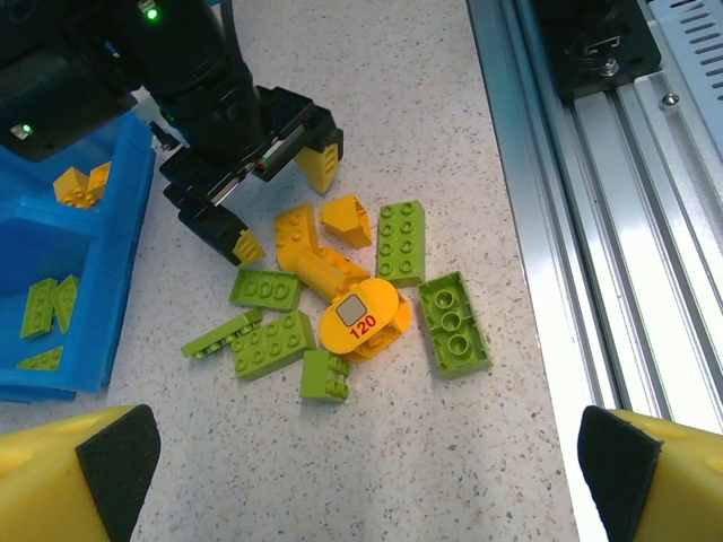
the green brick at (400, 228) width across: 3.5 cm
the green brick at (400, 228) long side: 6.5 cm
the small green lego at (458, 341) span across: 3.0 cm
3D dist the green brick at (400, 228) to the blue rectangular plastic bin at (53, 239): 33.5 cm
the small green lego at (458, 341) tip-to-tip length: 6.6 cm
